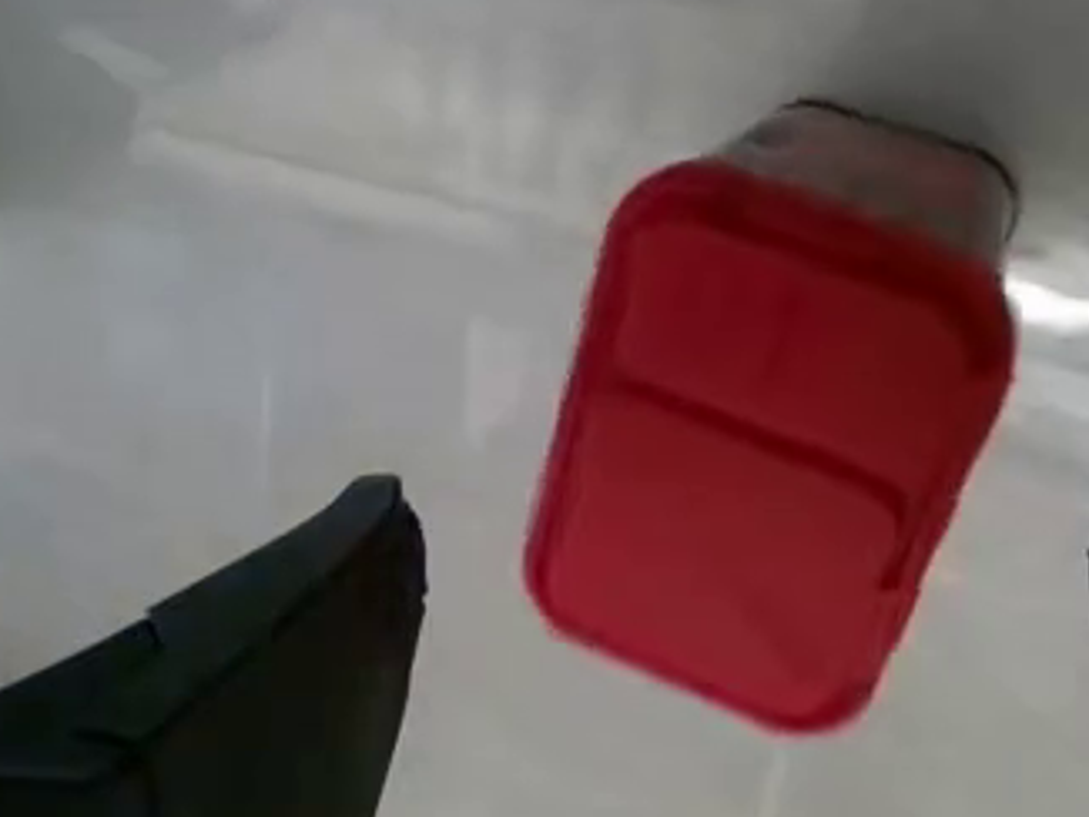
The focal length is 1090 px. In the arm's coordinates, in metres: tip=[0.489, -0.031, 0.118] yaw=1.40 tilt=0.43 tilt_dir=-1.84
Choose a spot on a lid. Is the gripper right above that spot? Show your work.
Lid: pixel (792, 363)
Where the gripper would land: (757, 536)
Error right in the image ~ 0.004 m
Error up in the image ~ 0.019 m
Image right, in the arm's axes = (cos(yaw), sin(yaw)) = (cos(1.40), sin(1.40)) = (0.170, 0.985)
Image up, in the arm's axes = (-sin(yaw), cos(yaw)) = (-0.985, 0.170)
Move = error right * image right + error up * image up = 0.004 * (0.170, 0.985) + 0.019 * (-0.985, 0.170) = (-0.018, 0.007) m
Goal = tip + move = (0.489, -0.031) + (-0.018, 0.007) = (0.471, -0.024) m
Length of the move = sqrt((-0.018)**2 + 0.007**2) = 0.019 m
Lined up (within 0.02 m)? 0.019 < 0.02, so yes
